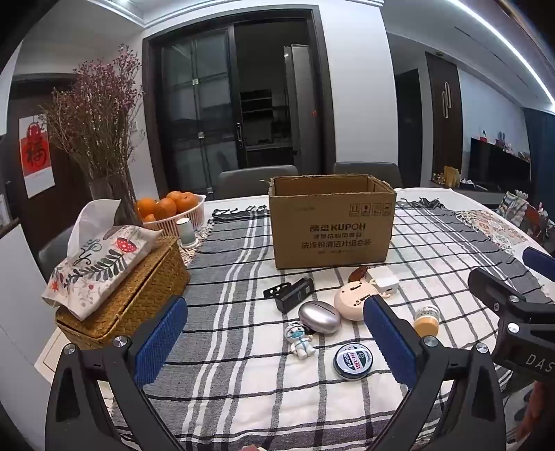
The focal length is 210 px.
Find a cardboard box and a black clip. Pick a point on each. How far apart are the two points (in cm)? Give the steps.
Cardboard box: pixel (336, 220), depth ≈ 35.9 cm
Black clip: pixel (288, 295), depth ≈ 31.8 cm
Gap in the image plane ≈ 14.6 cm
Depth gap = 35.9 - 31.8 = 4.1 cm
Straight-line distance = sqrt(gap in the image plane^2 + depth gap^2) = sqrt(14.6^2 + 4.1^2) = 15.2 cm
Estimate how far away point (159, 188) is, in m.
1.70
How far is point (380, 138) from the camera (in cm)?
150.3
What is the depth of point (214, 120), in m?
1.54
